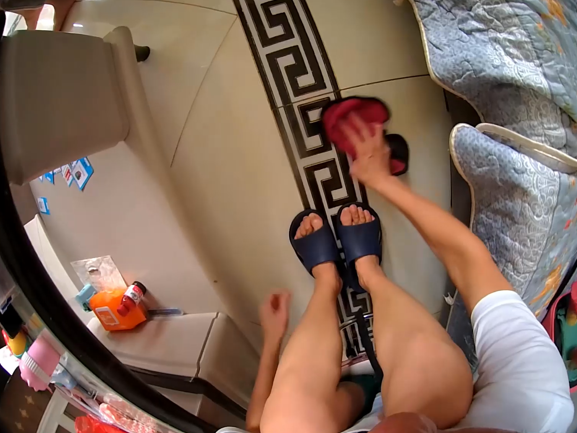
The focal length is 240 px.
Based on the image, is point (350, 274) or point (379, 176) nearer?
point (379, 176)

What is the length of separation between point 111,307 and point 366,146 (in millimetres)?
739

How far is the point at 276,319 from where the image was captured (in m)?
0.458

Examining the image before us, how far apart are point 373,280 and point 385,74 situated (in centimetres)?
52.8

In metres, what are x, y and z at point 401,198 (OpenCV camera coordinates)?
(0.197, -0.030, 0.375)

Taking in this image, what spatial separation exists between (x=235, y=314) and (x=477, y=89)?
68.3cm

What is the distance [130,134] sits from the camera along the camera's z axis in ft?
1.169

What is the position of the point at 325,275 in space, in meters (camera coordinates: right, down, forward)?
(0.085, 0.137, 0.526)

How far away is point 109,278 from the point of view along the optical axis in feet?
1.717

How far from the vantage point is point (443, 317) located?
61.2cm

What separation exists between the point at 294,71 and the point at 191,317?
2.046ft

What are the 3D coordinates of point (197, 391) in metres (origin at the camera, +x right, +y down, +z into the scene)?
(-0.189, 0.362, 0.359)

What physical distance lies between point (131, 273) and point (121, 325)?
0.525 ft

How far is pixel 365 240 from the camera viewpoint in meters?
0.531

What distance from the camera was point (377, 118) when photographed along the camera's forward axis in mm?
429

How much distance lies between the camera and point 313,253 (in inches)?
22.17

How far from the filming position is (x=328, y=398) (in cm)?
21.4

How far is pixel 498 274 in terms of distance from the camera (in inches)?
7.65

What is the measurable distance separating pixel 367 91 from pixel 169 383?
2.558ft
